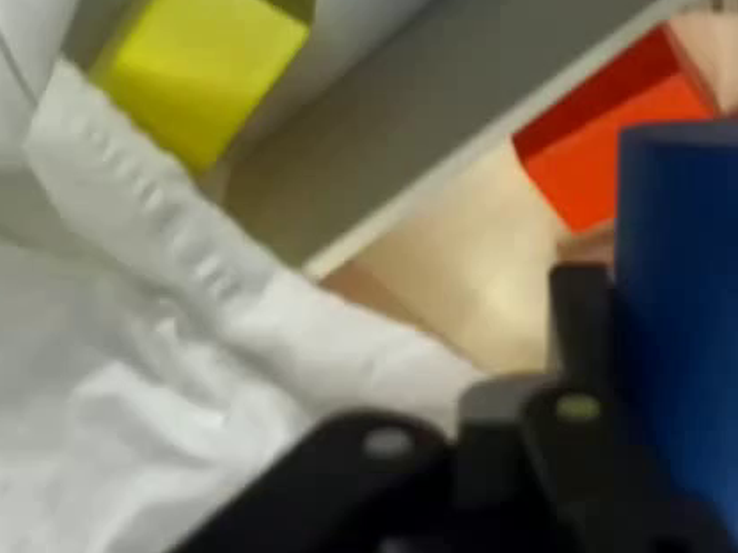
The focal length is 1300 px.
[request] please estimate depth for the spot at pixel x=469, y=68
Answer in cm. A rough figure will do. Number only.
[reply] 26
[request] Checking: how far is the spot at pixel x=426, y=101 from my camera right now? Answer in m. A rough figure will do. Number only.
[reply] 0.27
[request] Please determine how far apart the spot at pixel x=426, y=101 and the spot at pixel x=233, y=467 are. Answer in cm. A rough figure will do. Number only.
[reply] 8
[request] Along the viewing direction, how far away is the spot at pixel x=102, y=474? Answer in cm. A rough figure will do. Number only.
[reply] 26
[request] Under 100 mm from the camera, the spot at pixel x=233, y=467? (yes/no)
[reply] no
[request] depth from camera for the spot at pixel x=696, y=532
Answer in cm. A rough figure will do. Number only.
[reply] 10
